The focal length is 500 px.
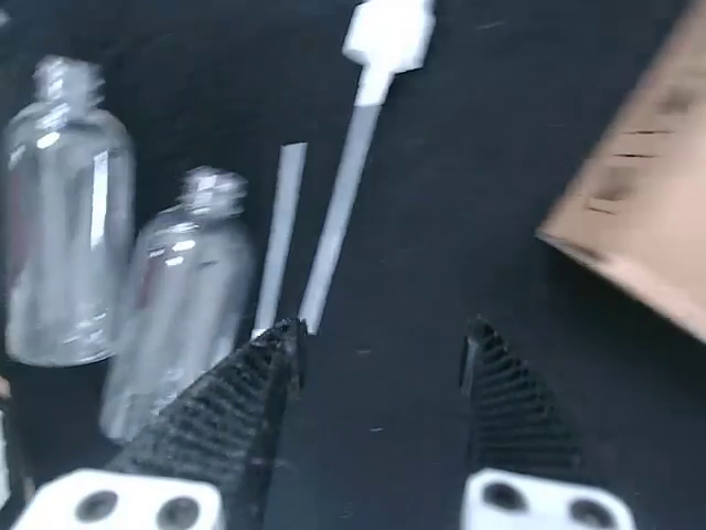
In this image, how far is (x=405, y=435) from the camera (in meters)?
0.234

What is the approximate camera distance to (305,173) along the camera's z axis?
0.202 metres

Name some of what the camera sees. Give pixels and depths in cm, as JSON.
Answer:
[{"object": "bottles", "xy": [66, 210], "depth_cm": 18.9}]

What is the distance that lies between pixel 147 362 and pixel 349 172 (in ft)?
0.369

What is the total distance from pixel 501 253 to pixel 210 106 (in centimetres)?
13.2

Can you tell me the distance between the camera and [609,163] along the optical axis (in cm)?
19.1

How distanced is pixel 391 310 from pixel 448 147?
72 mm

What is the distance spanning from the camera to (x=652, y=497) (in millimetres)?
240

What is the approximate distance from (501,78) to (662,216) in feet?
0.291

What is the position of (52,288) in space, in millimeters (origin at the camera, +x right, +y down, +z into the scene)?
(-114, 11, 194)

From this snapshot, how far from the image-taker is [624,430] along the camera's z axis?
233mm

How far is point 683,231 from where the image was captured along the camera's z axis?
20.8cm

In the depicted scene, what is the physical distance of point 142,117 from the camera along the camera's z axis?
19.8 centimetres

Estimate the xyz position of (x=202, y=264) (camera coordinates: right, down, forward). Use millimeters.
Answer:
(-58, 2, 202)

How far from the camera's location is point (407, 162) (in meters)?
0.200
